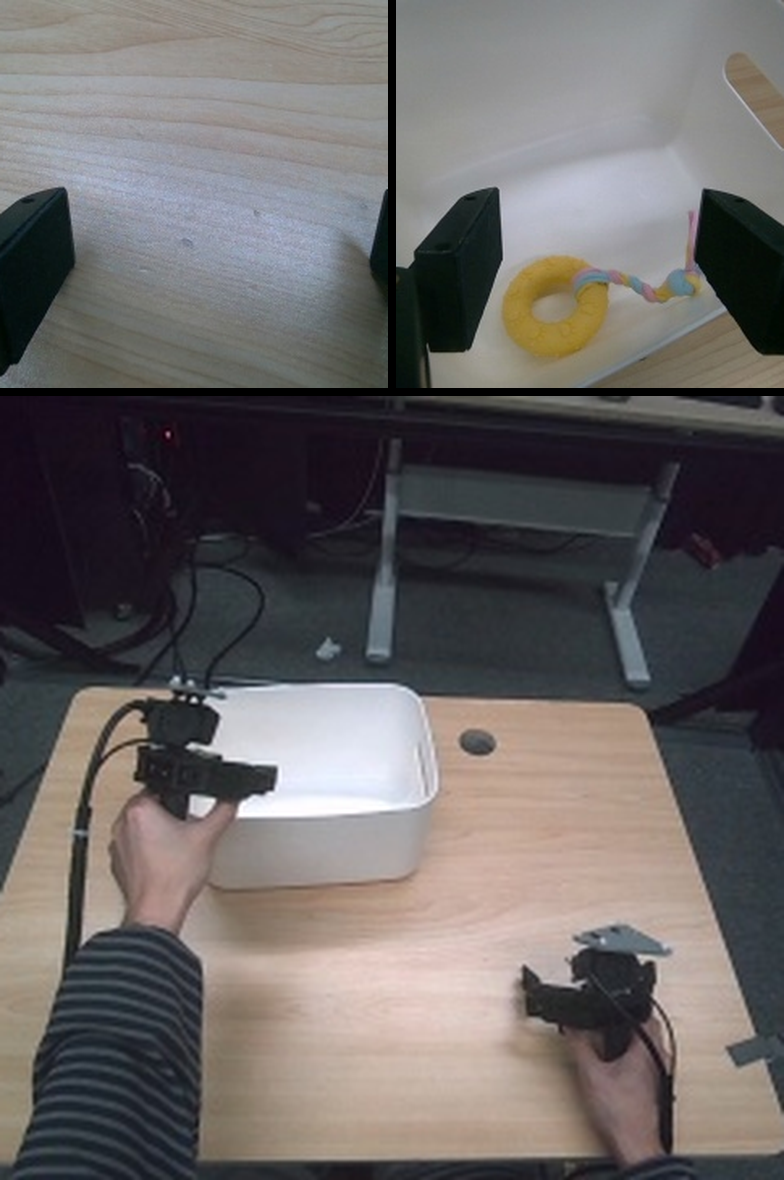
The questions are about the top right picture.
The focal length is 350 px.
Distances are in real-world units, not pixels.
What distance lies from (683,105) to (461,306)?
0.28m

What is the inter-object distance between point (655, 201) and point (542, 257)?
11.2 centimetres

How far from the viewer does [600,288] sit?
0.771 ft

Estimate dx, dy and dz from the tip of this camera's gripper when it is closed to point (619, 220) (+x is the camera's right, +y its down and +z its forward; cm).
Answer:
(2.3, 1.5, 18.1)

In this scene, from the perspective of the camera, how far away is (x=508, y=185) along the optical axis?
0.929 ft

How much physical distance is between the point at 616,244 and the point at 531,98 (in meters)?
0.13

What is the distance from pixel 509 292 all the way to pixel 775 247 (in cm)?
18.5

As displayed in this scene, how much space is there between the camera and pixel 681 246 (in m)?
0.30

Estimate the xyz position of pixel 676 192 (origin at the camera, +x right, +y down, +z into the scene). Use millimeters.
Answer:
(76, -1, 320)

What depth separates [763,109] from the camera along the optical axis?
40.1 centimetres

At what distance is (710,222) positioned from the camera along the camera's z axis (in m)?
0.10

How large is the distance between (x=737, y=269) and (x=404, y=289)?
0.243ft

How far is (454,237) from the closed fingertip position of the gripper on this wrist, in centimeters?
5.1

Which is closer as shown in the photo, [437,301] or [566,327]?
[437,301]

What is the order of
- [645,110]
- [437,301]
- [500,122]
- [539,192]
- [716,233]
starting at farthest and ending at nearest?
[645,110] → [539,192] → [500,122] → [716,233] → [437,301]

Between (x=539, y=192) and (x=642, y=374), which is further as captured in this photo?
(x=539, y=192)

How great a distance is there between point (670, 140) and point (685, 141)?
0.01 m

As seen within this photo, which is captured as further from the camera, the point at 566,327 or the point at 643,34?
the point at 643,34

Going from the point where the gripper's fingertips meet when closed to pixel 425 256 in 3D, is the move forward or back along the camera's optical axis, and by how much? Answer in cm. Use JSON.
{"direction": "back", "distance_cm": 4.7}

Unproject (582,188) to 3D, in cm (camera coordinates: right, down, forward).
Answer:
(-0.7, -0.5, 29.9)

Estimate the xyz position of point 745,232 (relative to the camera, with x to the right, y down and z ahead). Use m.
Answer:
(0.036, 0.009, 0.084)

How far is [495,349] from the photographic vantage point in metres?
0.23

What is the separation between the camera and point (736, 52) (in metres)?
0.26

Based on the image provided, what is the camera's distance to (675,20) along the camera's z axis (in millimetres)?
267

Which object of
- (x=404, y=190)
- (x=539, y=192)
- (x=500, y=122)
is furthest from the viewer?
(x=539, y=192)

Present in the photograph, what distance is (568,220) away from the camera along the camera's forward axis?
0.930 ft

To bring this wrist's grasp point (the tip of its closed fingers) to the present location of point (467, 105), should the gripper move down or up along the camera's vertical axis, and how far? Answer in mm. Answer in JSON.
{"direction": "up", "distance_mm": 68}
